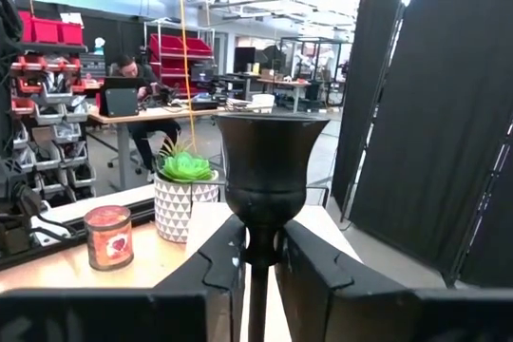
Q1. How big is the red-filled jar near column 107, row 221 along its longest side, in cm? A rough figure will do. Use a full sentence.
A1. The span of the red-filled jar near column 107, row 221 along its longest direction is 11 cm.

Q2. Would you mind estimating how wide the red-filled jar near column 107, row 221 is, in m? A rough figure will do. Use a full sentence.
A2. A grasp on the red-filled jar near column 107, row 221 requires a jaw opening of about 0.07 m.

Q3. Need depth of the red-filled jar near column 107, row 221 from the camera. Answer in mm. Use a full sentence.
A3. Relative to the camera, the red-filled jar near column 107, row 221 sits at a depth of 505 mm.

